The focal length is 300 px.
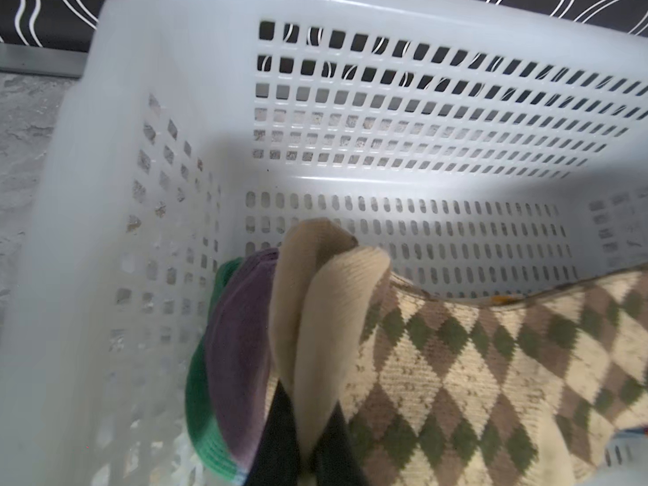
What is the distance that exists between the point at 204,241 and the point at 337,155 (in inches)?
3.70

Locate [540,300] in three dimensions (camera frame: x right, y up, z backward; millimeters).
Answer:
(118, -29, -171)

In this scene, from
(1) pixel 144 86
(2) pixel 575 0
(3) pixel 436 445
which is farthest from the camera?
(2) pixel 575 0

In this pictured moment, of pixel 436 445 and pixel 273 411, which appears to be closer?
pixel 273 411

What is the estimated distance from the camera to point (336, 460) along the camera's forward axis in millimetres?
64

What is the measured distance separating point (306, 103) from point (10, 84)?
183 millimetres

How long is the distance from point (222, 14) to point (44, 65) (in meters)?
0.17

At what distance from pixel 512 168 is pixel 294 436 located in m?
0.23

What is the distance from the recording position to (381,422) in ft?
0.41

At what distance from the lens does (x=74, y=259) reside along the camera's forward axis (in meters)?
0.07

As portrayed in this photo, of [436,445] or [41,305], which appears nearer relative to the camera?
[41,305]

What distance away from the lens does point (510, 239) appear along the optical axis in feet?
0.76

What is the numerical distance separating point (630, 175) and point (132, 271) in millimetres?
317

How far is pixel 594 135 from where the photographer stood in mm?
203

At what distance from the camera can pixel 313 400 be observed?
0.259 feet

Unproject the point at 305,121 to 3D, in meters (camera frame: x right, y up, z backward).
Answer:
(-0.011, 0.063, -0.159)

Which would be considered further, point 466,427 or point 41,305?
point 466,427

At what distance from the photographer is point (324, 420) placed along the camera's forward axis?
74 mm

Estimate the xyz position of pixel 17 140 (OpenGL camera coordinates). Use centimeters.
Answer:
(-17.8, 5.6, -16.0)

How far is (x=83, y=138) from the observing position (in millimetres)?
77

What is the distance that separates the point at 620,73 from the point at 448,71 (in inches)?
3.90

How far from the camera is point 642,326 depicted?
0.17 metres

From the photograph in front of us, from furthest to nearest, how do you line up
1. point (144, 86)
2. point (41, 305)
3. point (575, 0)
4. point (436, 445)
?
1. point (575, 0)
2. point (436, 445)
3. point (144, 86)
4. point (41, 305)
